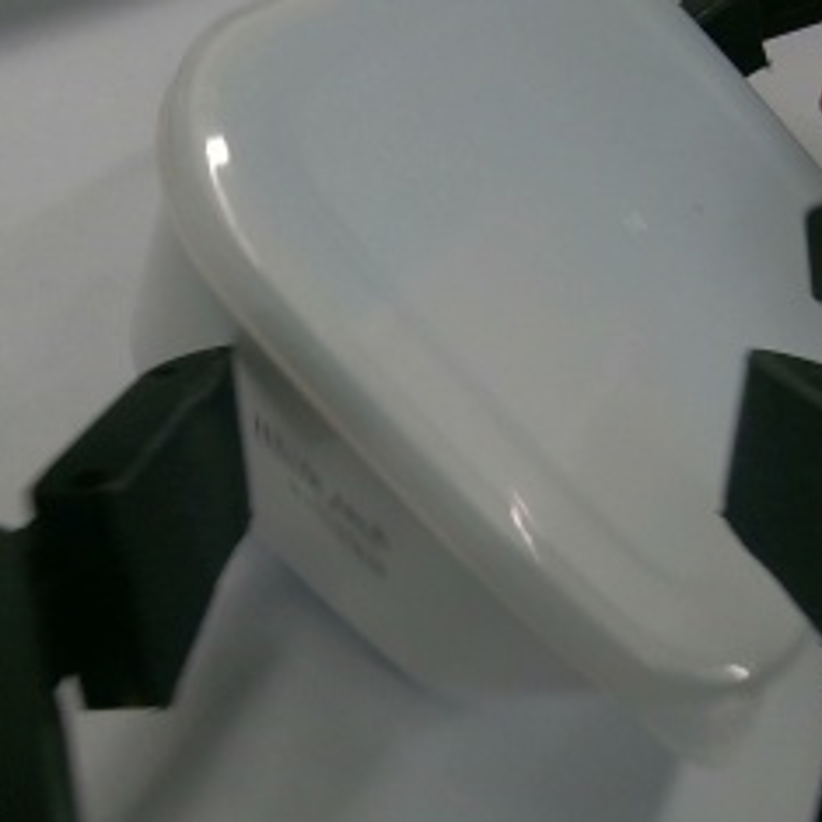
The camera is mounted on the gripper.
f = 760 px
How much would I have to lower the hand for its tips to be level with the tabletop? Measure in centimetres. ~5.6 cm
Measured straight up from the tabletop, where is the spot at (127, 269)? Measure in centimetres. ~0.0 cm
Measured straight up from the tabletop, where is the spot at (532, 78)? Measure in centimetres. ~5.8 cm
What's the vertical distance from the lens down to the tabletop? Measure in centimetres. ~14.0 cm
